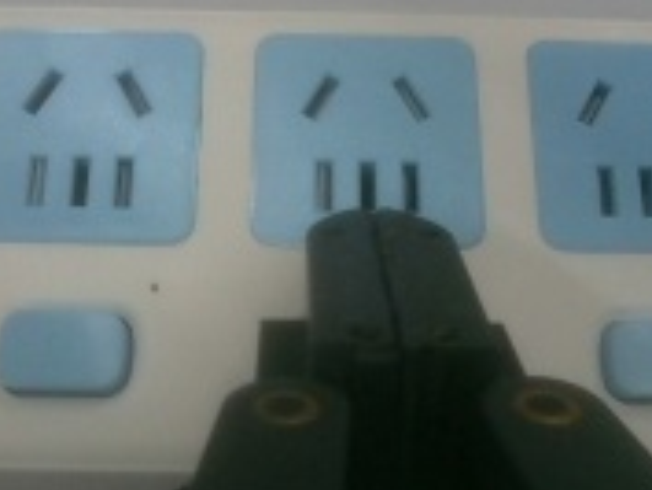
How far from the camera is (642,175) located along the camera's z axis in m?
0.12

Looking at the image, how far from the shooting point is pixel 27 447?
0.11 m

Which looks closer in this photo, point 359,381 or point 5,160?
point 359,381

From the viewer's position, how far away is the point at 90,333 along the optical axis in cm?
10.9

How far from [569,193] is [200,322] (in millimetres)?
57

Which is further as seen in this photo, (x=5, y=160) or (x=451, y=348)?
(x=5, y=160)

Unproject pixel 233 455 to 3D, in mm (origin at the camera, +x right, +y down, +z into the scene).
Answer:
(-8, 17, 66)

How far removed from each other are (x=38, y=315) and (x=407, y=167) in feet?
0.18

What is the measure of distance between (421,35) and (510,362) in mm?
64

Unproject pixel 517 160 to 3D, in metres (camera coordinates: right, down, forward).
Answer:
(0.029, -0.013, 0.120)

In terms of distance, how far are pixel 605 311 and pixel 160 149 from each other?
6.9cm

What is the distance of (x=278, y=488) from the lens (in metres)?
0.06

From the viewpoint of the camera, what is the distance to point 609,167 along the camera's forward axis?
0.12 meters

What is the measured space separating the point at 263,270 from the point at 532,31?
2.25 inches

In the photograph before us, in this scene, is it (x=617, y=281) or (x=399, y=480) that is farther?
(x=617, y=281)

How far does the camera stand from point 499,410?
72 mm

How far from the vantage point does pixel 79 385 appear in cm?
10.7

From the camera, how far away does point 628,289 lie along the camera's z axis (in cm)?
11.6

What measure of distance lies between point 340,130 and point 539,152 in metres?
0.03

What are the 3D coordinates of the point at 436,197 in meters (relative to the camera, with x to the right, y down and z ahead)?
(0.016, -0.007, 0.118)

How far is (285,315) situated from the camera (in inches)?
4.30
